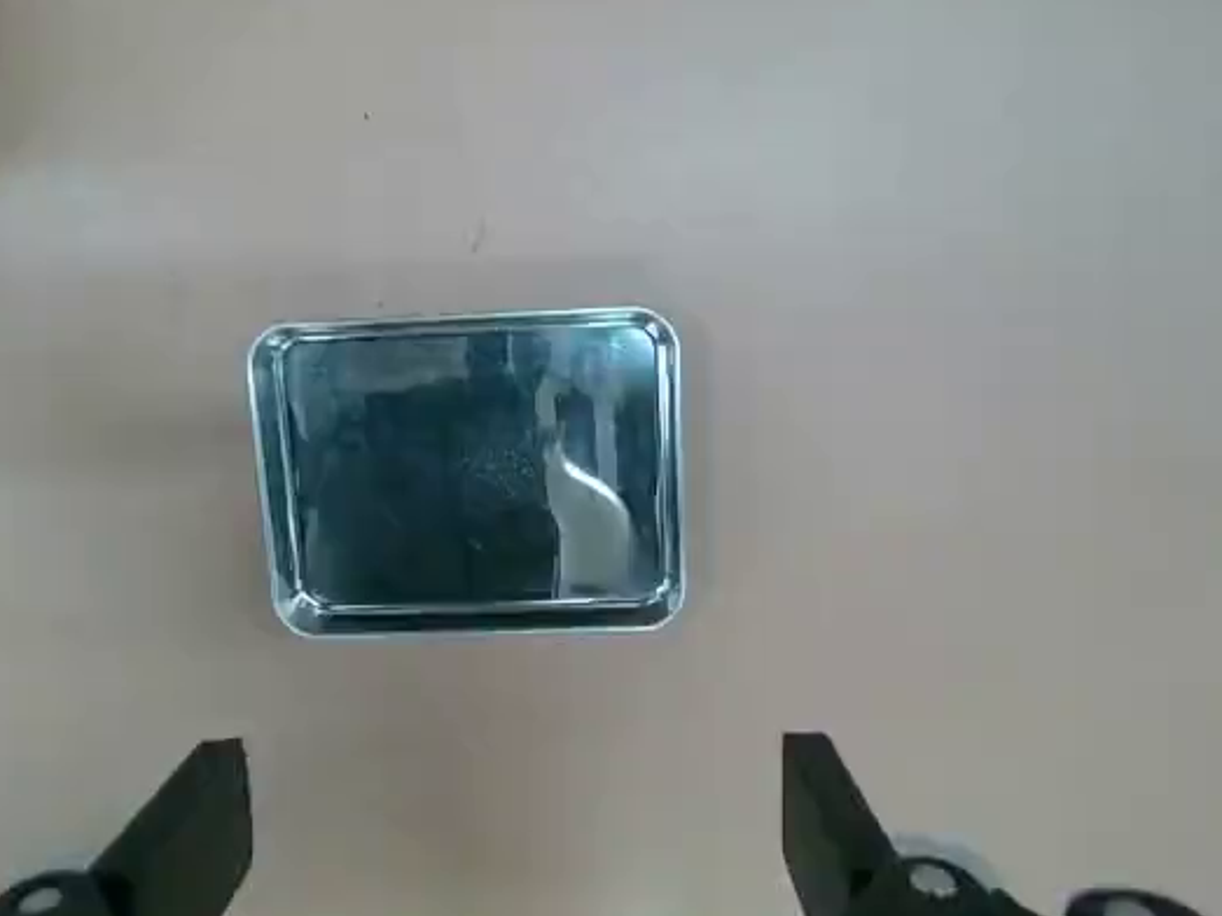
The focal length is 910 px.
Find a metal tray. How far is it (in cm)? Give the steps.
Location: (468, 473)
Opposite edges: (260, 477), (678, 467)
Size in pixels = √((678 − 260)² + (477 − 467)²) = 418 px
Real size ≈ 26.8 cm
Depth = focal length × real size ÷ size in pixels = 910 × 26.8 ÷ 418 = 58.3 cm
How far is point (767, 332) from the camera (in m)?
0.559
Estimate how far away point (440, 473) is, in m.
0.578
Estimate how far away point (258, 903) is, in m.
0.643
